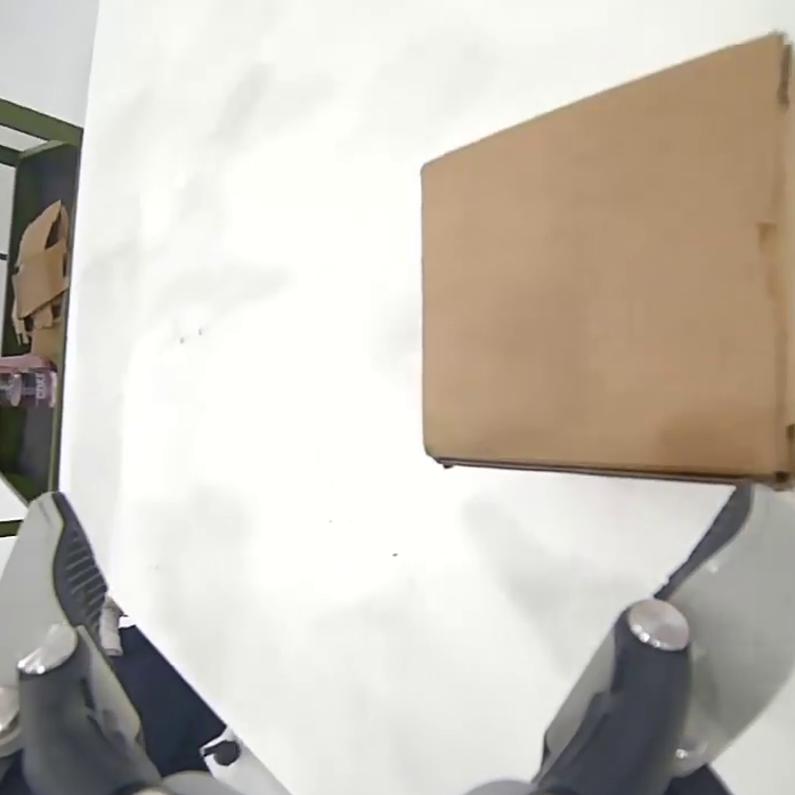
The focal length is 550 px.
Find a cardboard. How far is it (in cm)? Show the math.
Location: (630, 258)
Edge pixels: (627, 84), (630, 473)
Size in the image = √((630 - 627)² + (473 - 84)²) = 389 px
Physical size ≈ 8.2 cm
Distance from the camera = focal length · physical size / size in the image = 550 · 8.2 / 389 = 11.6 cm
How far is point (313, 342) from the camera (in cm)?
29.3
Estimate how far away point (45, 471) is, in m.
0.930
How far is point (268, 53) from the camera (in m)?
0.299
